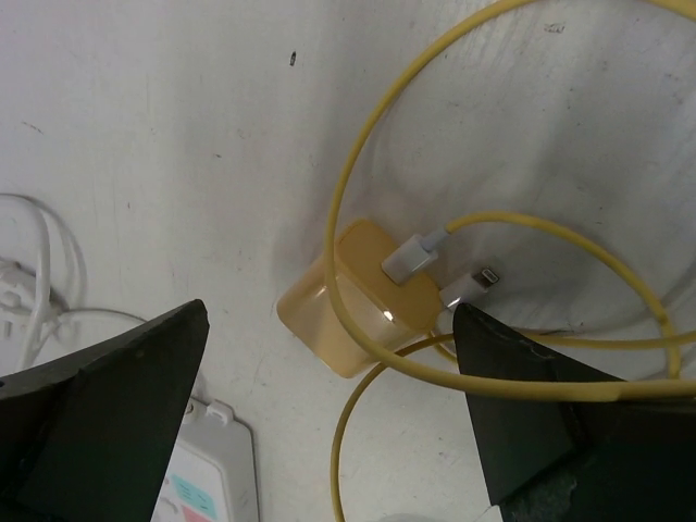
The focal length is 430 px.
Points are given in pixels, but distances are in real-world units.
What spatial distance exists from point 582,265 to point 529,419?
0.184 feet

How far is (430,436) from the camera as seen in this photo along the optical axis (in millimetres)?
195

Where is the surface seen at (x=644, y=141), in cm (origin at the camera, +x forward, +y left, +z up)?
(10.4, -7.3, 3.1)

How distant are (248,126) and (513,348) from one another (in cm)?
11.4

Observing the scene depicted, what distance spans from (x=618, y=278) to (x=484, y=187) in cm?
4.7

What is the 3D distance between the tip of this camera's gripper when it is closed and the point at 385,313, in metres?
0.026

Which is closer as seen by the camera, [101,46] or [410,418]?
[101,46]

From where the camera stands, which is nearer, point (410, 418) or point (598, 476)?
point (598, 476)

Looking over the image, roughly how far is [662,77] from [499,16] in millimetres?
40

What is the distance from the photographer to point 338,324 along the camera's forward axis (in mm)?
141

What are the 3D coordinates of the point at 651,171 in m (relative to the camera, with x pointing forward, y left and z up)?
(0.106, -0.077, 0.024)

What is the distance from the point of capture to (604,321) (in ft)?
0.430

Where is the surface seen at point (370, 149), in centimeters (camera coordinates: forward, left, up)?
(13.6, -0.7, 3.8)

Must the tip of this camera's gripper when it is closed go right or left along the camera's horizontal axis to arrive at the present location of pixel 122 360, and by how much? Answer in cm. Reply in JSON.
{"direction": "left", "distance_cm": 4.5}

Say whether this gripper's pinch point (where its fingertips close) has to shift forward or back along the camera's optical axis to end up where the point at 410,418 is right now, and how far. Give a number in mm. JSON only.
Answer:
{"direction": "forward", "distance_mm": 44}

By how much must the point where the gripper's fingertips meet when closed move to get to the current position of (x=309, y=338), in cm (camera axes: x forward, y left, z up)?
(0.3, 0.8, -0.9)

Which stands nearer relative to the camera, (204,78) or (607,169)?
(607,169)

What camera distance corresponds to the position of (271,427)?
0.252m

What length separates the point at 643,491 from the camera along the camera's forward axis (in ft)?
0.197

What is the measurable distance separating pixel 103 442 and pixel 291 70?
0.374ft

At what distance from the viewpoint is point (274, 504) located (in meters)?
0.306

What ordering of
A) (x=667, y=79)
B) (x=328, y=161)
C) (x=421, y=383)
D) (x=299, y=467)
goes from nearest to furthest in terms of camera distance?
(x=667, y=79)
(x=328, y=161)
(x=421, y=383)
(x=299, y=467)

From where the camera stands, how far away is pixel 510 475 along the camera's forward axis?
10.1 cm

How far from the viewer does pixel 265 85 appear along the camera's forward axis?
14.0 cm

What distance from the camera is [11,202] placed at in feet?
0.794

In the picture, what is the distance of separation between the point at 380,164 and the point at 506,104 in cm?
4.1

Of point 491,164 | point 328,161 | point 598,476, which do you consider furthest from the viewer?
point 328,161
